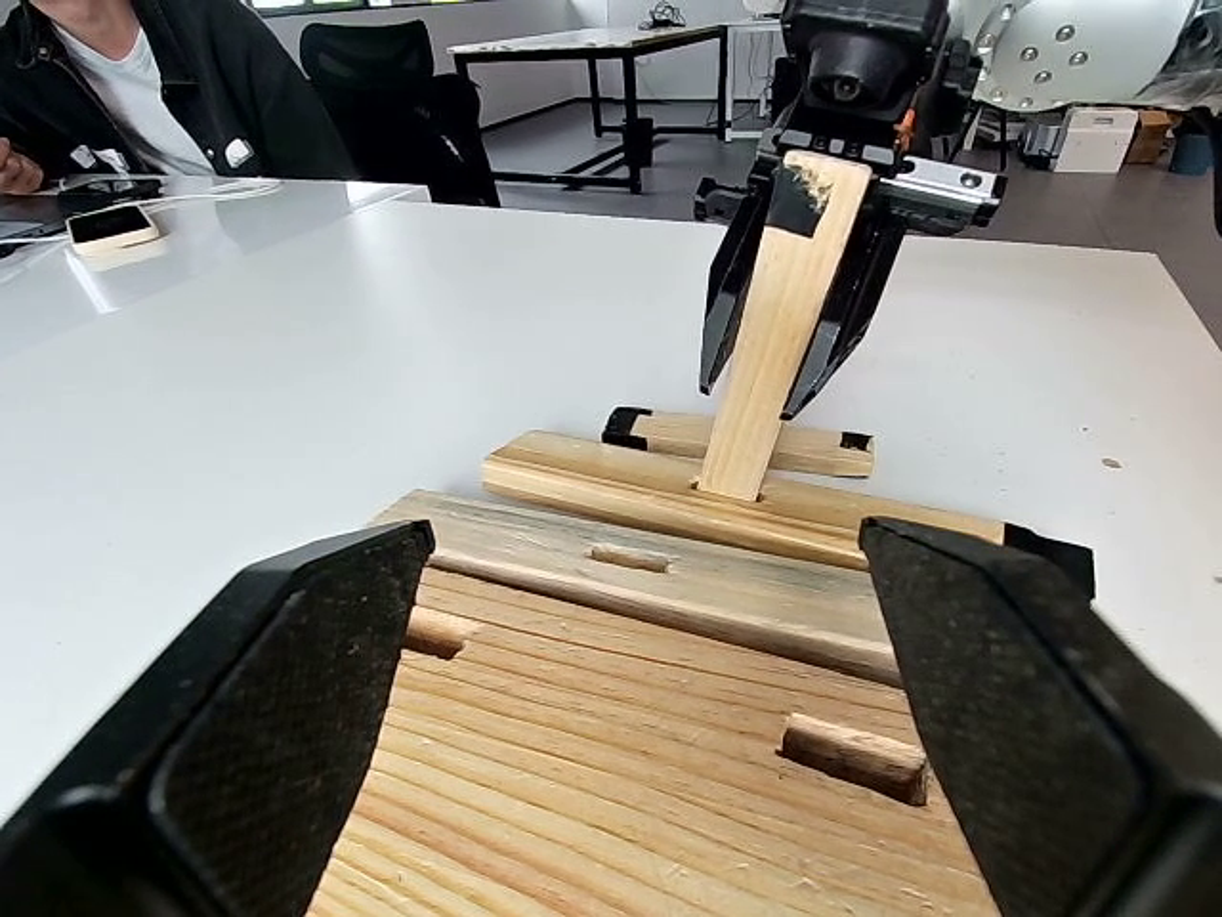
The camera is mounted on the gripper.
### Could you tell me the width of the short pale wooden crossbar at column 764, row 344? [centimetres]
2.4 centimetres

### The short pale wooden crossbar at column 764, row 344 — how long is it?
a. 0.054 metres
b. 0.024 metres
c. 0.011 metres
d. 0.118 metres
d. 0.118 metres

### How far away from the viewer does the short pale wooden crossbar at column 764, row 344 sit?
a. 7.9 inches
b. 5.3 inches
a. 7.9 inches

